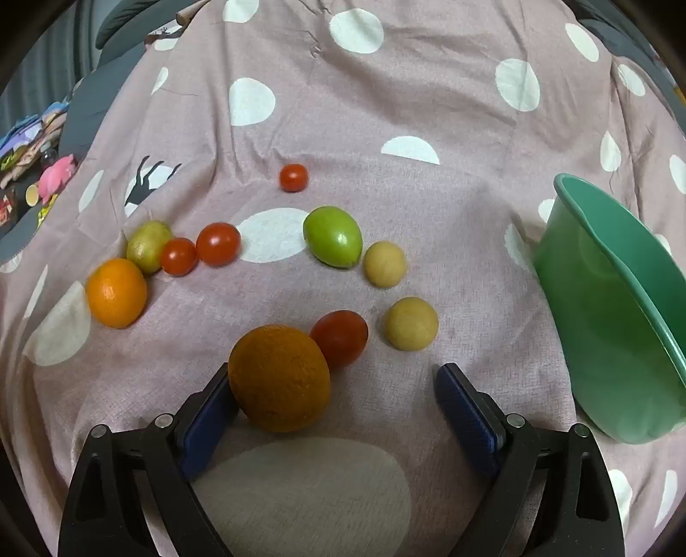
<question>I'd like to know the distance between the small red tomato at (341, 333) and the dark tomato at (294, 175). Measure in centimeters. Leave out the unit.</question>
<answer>17.6</answer>
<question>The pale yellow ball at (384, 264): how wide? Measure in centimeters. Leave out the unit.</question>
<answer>2.5</answer>
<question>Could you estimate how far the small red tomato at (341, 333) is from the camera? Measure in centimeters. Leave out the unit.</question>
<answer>11.0</answer>
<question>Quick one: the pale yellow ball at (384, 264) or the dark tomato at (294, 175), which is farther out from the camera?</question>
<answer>dark tomato</answer>
